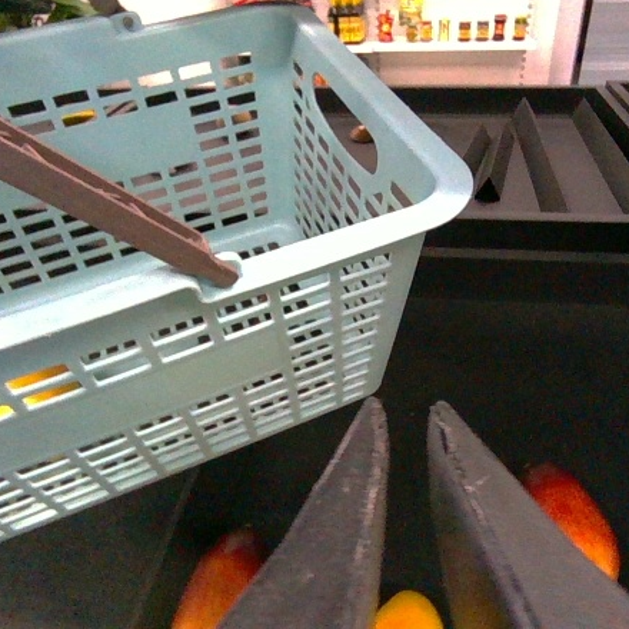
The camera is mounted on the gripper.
[INFO] the basket at pixel 76,370 forward offset from the jaw tips along the gripper's pointing direction (mm): 112
